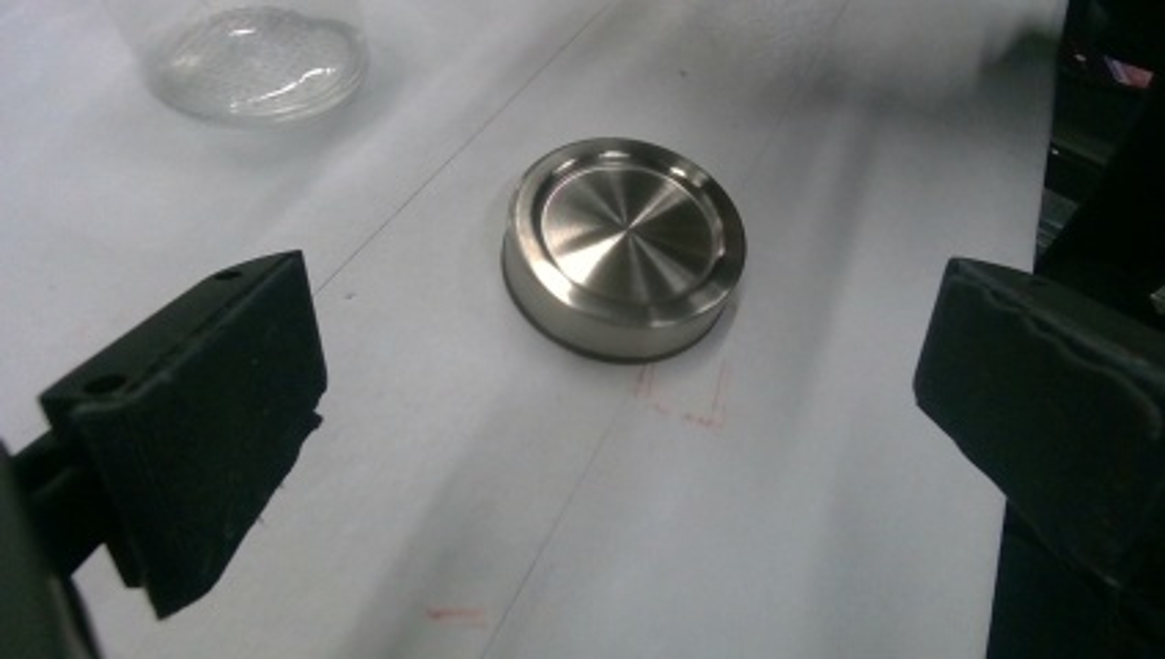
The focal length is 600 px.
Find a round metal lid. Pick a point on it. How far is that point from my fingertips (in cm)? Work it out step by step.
Where the fingertips would meet: at (609, 304), depth ≈ 10.8 cm
Round metal lid: at (625, 237), depth ≈ 17.5 cm
Forward = object depth − fingertip depth = 17.5 − 10.8 = 6.7 cm
Right of the fingertips ≈ 0.8 cm
Down from the fingertips ≈ -2.2 cm
Distance = √(forward² + right² + down²) = √(6.7² + 0.8² + (-2.2)²) = 7.1 cm
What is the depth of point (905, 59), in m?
0.277
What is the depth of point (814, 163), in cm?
23.1
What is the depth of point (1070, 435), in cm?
6.4
